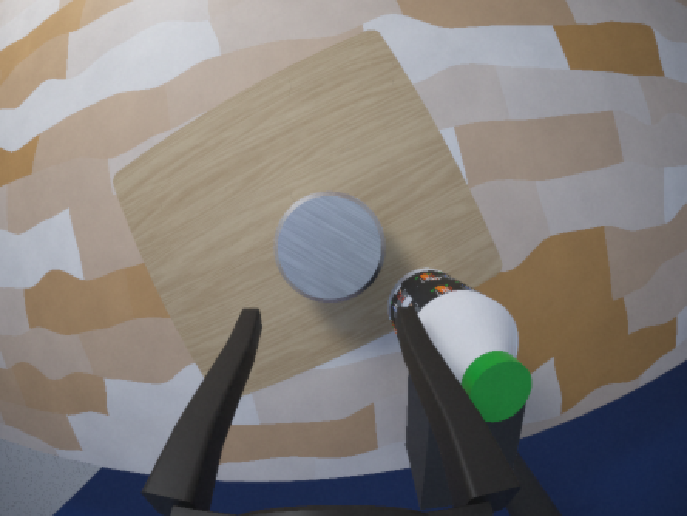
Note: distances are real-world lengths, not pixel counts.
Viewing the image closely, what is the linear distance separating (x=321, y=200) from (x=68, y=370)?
1.196 feet

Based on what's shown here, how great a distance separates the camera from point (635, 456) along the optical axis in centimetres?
43.9

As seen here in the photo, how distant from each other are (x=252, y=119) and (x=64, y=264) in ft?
0.87

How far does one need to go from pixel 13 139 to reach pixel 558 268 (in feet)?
2.12

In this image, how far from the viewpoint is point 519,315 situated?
300mm

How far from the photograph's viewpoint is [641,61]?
267 mm

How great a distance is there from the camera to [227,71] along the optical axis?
0.28 metres

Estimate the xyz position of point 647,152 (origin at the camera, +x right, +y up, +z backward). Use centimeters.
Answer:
(34.5, 11.0, -27.9)

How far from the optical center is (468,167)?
287 millimetres

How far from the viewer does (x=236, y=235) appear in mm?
295

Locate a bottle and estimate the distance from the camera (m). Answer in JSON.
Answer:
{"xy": [468, 339], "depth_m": 0.159}

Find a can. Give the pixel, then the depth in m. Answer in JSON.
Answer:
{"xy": [329, 246], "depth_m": 0.260}

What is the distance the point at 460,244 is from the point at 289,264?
0.15m

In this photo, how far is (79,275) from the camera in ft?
1.00

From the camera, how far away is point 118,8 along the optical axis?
27.2 cm

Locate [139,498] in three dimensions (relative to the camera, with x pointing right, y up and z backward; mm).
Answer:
(-452, -558, -578)
